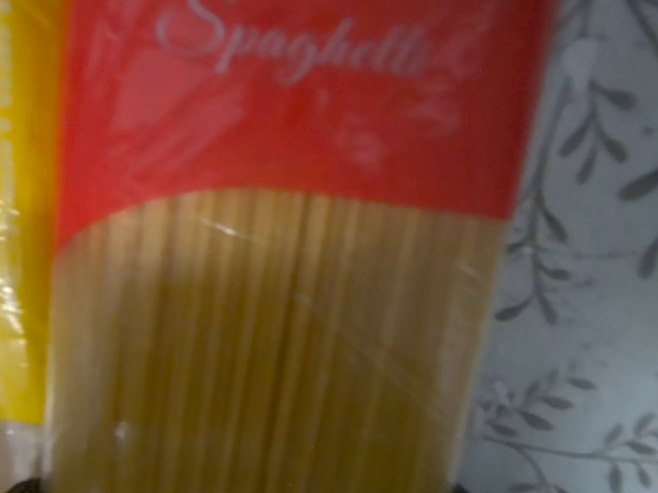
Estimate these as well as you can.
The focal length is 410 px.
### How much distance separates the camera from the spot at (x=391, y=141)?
It's roughly 2.6 in from the lens.

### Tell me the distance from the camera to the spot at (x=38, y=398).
It's 2.8 in away.

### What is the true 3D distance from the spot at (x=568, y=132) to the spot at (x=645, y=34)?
Around 0.8 in, point to point.

